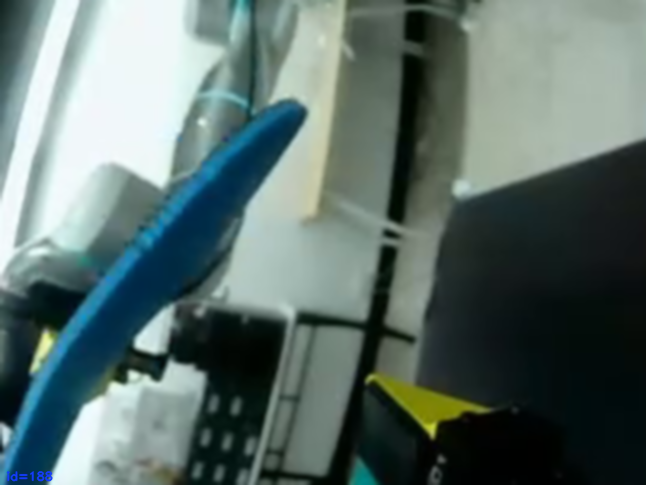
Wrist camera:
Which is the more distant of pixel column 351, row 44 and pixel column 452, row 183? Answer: pixel column 351, row 44
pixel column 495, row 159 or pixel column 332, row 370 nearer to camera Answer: pixel column 495, row 159
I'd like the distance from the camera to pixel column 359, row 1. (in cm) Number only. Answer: 314
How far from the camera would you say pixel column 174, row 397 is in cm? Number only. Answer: 273
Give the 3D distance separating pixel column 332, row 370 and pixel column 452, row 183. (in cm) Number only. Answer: 143
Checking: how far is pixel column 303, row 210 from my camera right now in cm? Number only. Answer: 297
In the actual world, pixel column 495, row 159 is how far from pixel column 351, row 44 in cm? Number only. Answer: 160
